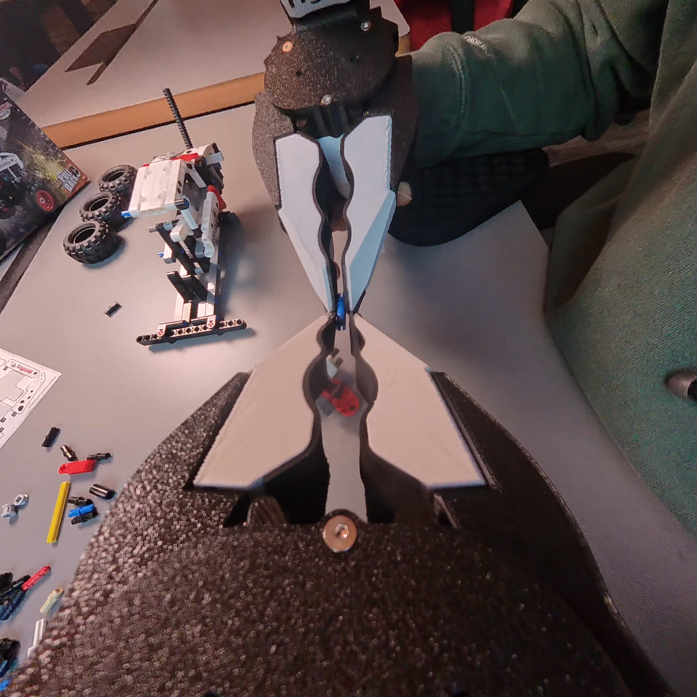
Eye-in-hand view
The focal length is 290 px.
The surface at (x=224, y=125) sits 0.47 meters from the camera.
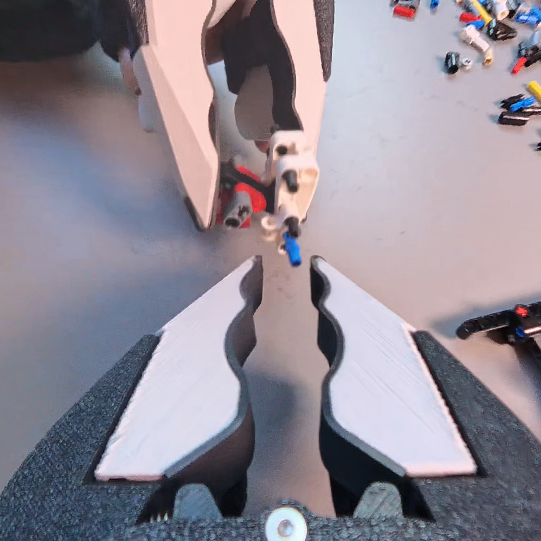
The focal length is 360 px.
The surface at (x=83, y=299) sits 0.18 meters from the camera.
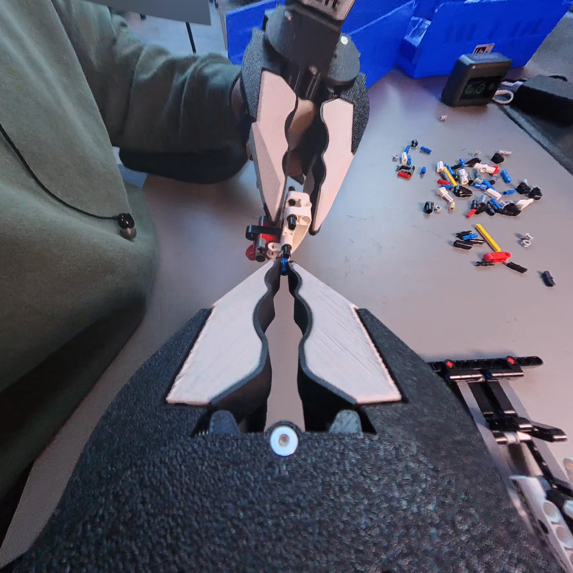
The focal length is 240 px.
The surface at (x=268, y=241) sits 0.16 meters from the camera.
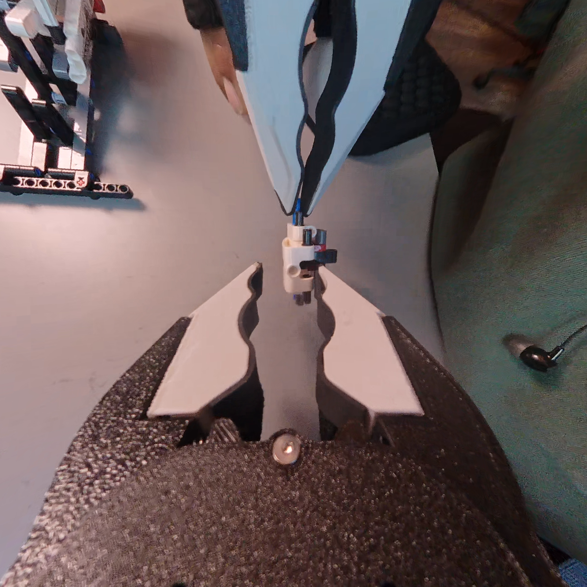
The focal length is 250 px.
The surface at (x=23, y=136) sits 0.17 meters from the camera.
